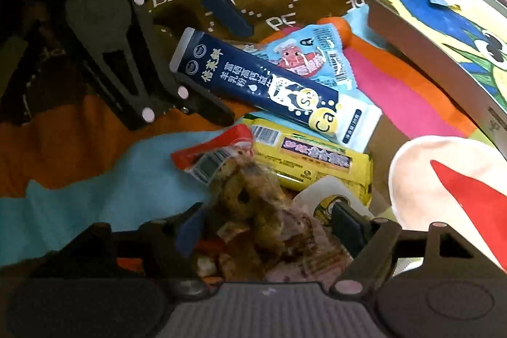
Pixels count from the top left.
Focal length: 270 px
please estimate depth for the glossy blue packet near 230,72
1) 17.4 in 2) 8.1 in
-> 2) 8.1 in
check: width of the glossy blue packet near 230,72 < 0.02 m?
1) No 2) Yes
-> 1) No
